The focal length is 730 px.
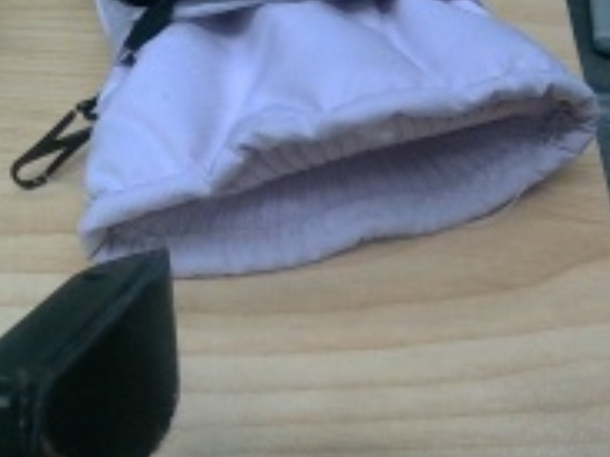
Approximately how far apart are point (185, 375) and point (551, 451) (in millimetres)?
72

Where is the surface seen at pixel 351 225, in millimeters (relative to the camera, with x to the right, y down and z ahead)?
(11, -1, 164)

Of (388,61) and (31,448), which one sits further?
(388,61)

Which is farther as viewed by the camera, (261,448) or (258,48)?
(258,48)

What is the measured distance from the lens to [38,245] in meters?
0.174

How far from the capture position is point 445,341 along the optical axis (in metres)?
0.148

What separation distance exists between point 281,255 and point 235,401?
0.036 metres

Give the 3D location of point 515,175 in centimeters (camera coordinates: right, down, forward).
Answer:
(5.0, -1.3, 16.9)

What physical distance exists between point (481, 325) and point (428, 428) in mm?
28

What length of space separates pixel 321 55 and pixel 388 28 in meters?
0.026

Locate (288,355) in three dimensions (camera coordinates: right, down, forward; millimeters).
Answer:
(-3, 26, 147)

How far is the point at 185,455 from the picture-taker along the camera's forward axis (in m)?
0.132

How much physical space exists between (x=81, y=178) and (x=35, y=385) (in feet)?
0.431

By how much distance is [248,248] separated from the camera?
0.529ft

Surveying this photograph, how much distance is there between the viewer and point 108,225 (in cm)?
15.0

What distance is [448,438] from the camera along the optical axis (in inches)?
5.18

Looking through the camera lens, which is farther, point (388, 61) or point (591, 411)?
point (388, 61)

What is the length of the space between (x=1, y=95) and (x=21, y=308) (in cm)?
8.5

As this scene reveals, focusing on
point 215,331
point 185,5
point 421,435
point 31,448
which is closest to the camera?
point 31,448

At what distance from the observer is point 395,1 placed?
18.1cm

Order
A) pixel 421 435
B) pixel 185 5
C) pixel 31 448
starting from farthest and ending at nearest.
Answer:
1. pixel 185 5
2. pixel 421 435
3. pixel 31 448

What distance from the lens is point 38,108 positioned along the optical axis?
0.700 feet

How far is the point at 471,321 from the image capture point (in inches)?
5.95
